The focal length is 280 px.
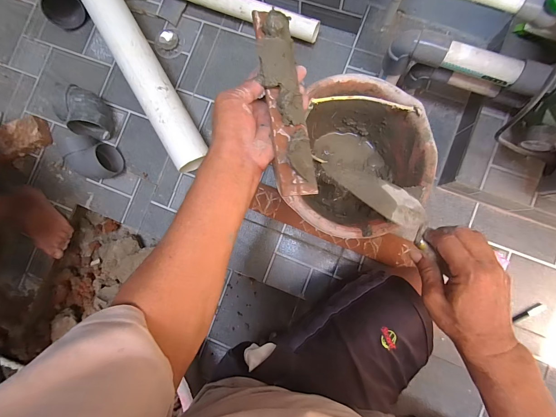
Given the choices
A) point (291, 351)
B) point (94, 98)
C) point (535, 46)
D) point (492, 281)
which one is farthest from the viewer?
point (94, 98)

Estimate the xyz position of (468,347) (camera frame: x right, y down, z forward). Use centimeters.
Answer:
(20.2, 14.7, 29.8)

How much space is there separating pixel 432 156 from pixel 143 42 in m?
0.69

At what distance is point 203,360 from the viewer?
766 millimetres

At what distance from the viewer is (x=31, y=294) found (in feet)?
2.44

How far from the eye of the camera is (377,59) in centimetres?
69.6

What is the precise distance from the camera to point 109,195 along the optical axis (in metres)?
0.75

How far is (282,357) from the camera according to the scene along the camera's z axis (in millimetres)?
440

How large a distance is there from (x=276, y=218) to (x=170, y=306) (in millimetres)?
415

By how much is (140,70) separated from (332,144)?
0.48 m

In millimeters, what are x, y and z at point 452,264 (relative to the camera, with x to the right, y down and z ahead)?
(195, 62, 312)

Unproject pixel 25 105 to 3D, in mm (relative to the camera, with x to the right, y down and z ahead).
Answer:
(-729, -297, 807)

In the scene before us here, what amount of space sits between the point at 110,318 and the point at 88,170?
1.856 feet

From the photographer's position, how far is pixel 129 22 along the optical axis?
66.2 centimetres

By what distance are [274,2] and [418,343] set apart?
839 mm

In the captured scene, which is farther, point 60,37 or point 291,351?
point 60,37

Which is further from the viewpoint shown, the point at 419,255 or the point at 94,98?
the point at 94,98

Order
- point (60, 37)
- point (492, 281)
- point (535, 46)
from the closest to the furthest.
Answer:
point (492, 281)
point (535, 46)
point (60, 37)

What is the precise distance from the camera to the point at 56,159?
2.518 ft

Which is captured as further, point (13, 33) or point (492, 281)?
point (13, 33)

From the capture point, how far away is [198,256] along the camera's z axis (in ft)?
0.98

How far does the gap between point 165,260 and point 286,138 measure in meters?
0.20

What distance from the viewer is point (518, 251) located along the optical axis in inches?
25.16
